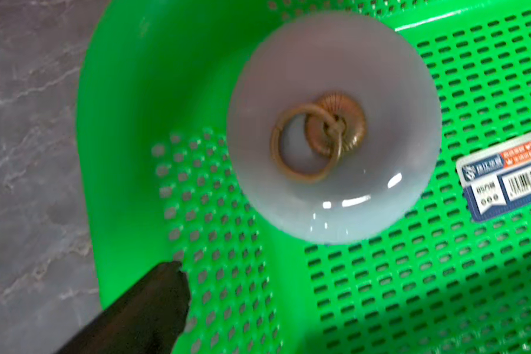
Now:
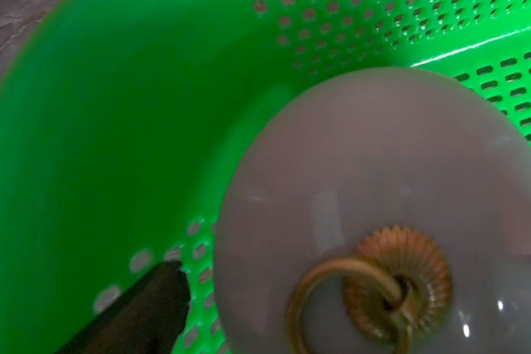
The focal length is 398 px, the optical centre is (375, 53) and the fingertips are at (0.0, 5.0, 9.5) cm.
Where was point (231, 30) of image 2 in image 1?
out of view
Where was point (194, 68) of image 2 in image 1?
[215, 15]
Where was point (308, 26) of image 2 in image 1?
out of view
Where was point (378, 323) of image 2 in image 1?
[323, 144]
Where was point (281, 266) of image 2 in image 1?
[269, 114]
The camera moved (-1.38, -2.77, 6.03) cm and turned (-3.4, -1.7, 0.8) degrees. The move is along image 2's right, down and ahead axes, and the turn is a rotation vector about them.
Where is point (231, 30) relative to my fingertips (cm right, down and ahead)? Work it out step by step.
Match in image 1: out of view, so can't triangulate
Depth ≈ 10.5 cm
Right of the camera = (x - centre x) × depth / focal length = (231 - 375) × 10.5 / 398 = -3.8 cm
Down from the camera = (y - centre y) × depth / focal length = (30 - 53) × 10.5 / 398 = -0.6 cm
Offset = (right, down, depth) - fingertips = (-3.8, -0.6, 10.5) - (0.0, 5.0, 9.5) = (-3.8, -5.6, 1.0) cm
Between the fingers? no
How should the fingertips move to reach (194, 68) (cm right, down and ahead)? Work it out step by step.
Match in image 1: (215, 15)
Lens distortion: small
Corrected for the turn = (215, 15) rotated by (3.4, 1.7, -0.8) degrees = (227, -6)
Parallax in y = -6 - 68 = -74 px
Pixels from centre = -6 - 53 = -59 px
Depth = (focal length × move down - pixels from centre × move ahead) / parallax = (398 × (-2.77) - (-59) × 6.03) / (-74) = (-1102.46 - (-355.77)) / (-74) = -746.69 / (-74) = 10.1 cm
Right of the camera = (x - centre x) × depth / focal length = (194 - 375) × 10.1 / 398 = -4.6 cm
Down from the camera = (y - centre y) × depth / focal length = (68 - 53) × 10.1 / 398 = 0.4 cm
Offset = (right, down, depth) - fingertips = (-4.6, 0.4, 10.1) - (0.0, 5.0, 9.5) = (-4.6, -4.6, 0.6) cm
Between the fingers? no
